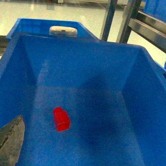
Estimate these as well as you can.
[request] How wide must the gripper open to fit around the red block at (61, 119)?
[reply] 41mm
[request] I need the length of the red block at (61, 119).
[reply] 65mm
